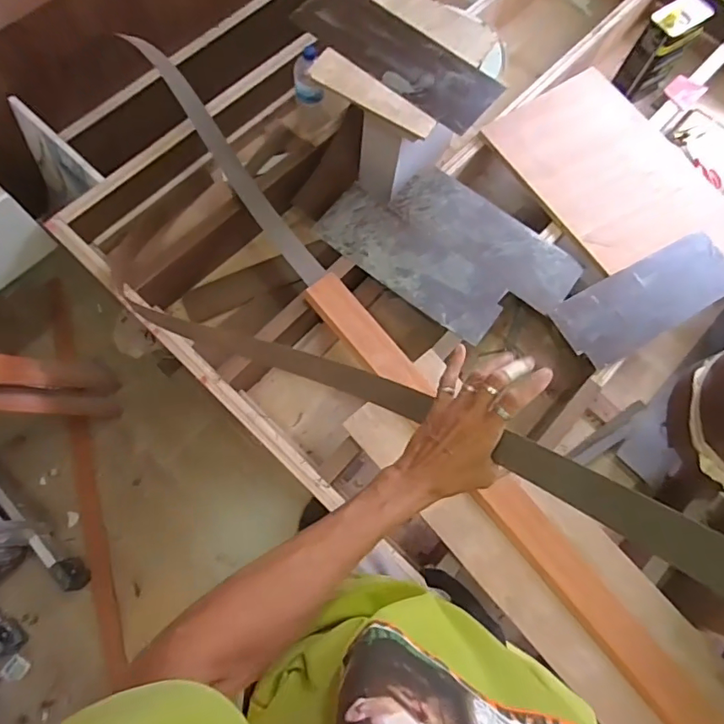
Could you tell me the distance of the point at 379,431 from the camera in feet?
3.433

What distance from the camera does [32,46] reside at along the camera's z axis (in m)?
1.285

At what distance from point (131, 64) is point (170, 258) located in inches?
31.78

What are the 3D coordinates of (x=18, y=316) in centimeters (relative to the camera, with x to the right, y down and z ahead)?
(-107.0, -14.3, 155.7)

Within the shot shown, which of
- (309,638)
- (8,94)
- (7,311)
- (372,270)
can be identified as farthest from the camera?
(7,311)

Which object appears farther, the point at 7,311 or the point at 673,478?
the point at 7,311

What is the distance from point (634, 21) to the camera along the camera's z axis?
1515 millimetres

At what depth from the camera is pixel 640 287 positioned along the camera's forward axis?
1164 millimetres

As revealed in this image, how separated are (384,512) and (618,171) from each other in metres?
1.199

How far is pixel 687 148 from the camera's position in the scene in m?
1.367

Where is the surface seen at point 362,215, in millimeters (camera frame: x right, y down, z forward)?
(1, -345, 1178)

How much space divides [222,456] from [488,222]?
96.3 cm

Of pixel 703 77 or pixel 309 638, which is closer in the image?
pixel 309 638

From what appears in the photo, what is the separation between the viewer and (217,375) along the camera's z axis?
1068mm

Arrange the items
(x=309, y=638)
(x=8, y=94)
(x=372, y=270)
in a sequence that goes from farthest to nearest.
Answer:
(x=8, y=94) → (x=372, y=270) → (x=309, y=638)

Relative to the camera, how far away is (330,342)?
1205mm

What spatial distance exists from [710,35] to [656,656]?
1571mm

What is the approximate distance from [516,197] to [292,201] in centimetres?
60.2

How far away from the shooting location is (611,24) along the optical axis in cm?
140.2

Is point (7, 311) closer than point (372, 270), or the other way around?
point (372, 270)

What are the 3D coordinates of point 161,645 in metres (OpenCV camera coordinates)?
(-0.133, 0.187, 0.331)

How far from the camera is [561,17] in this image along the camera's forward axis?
5.187 ft

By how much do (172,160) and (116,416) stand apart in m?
0.699
